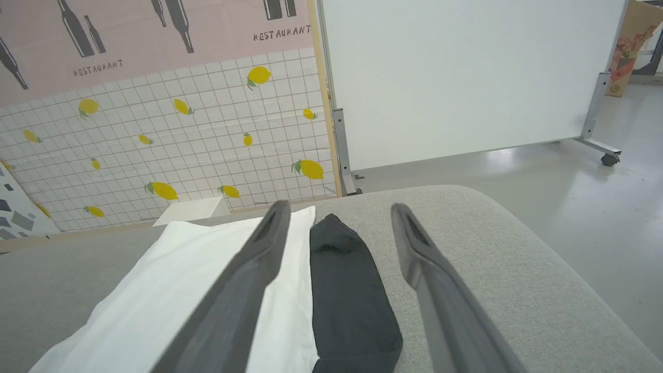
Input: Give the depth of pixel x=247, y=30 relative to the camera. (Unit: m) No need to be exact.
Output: It's about 0.75m away.
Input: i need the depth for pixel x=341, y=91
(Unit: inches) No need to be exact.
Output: I'd say 40in.
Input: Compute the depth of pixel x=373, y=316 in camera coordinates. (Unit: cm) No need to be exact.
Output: That's 27cm.
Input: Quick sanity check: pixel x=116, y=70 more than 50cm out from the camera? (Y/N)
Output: Y
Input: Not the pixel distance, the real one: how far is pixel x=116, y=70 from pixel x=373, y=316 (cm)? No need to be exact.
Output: approx 102cm
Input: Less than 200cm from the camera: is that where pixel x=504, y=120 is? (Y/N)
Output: Y
